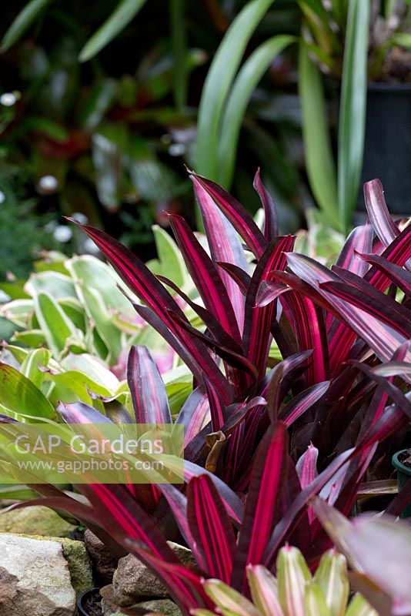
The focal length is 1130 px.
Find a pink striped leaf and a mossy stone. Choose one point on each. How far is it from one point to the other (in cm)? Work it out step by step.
Pink striped leaf: at (156, 302), depth ≈ 160.9 cm
Mossy stone: at (73, 561), depth ≈ 172.4 cm
Gap across the image ≈ 41.6 cm
Depth gap = 172.4 - 160.9 = 11.5 cm
Distance = √(gap across the image² + depth gap²) = √(41.6² + 11.5²) = 43.2 cm
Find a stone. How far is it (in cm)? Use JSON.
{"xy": [142, 578], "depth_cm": 153.5}
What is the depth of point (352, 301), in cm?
146.9
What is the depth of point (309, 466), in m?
1.482
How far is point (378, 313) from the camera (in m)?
1.485
